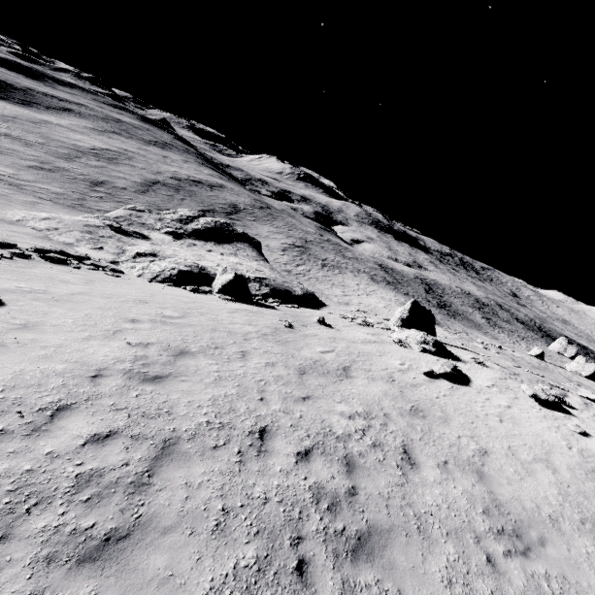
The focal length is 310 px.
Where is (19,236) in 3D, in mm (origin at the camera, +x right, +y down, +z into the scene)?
(-18861, -4157, 20881)

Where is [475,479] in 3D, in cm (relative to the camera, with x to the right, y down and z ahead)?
(475, 485, 842)

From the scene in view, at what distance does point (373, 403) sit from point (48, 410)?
344 inches

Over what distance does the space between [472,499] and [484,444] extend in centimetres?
304

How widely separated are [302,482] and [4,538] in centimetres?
459

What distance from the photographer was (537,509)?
8.12 m

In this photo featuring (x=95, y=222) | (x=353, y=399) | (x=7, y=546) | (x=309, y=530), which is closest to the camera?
(x=7, y=546)

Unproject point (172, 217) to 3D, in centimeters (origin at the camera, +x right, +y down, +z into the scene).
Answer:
(-1665, -1058, 4097)

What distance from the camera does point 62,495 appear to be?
4635mm

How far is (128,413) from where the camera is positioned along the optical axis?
6541 mm

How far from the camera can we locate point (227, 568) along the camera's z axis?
14.9 ft

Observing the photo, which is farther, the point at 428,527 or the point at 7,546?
the point at 428,527

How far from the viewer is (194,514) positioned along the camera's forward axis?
5.06m

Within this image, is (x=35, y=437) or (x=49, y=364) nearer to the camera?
(x=35, y=437)

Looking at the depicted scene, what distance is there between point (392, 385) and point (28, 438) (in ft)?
35.7

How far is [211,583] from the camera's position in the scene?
4285 mm

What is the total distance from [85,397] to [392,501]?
6927 mm

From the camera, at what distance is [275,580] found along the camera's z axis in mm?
4600

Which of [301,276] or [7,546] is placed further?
[301,276]

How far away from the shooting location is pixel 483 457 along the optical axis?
9468 mm

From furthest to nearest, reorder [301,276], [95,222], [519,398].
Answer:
1. [301,276]
2. [95,222]
3. [519,398]

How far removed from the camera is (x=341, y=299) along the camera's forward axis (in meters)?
43.0

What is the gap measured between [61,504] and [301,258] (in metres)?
58.7
